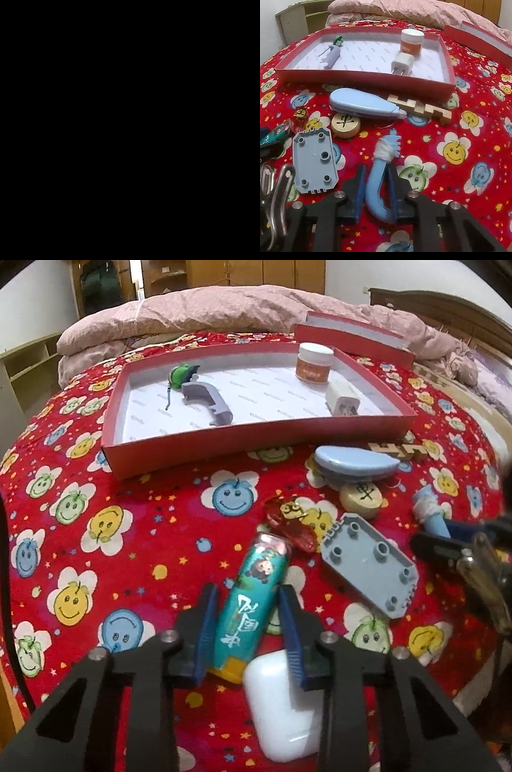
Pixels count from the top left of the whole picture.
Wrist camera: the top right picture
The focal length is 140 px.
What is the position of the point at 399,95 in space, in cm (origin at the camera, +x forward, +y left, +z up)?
(16.9, -1.7, 3.7)

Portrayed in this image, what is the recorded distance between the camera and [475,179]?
113 mm

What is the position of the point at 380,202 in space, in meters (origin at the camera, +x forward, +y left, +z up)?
(0.092, 0.004, -0.056)

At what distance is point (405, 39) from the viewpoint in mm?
206

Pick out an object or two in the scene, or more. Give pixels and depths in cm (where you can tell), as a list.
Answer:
- grey studded plate [315, 161]: 12.1 cm
- blue oval case [363, 103]: 13.9 cm
- red tray [363, 75]: 15.6 cm
- red lid [481, 41]

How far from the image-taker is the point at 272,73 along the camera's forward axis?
223mm

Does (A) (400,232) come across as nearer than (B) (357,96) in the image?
Yes

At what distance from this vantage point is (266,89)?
0.191m

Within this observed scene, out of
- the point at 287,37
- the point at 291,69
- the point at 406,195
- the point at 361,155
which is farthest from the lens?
the point at 287,37

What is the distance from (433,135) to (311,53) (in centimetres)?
29.4

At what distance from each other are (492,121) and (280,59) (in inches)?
18.06

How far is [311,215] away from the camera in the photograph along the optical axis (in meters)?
0.056

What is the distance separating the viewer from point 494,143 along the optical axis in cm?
13.4

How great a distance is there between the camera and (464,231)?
0.046 m

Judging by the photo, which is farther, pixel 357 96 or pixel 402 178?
pixel 357 96

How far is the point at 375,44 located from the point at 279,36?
1.549 meters

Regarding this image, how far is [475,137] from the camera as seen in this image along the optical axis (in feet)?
0.462

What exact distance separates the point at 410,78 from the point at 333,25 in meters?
0.652
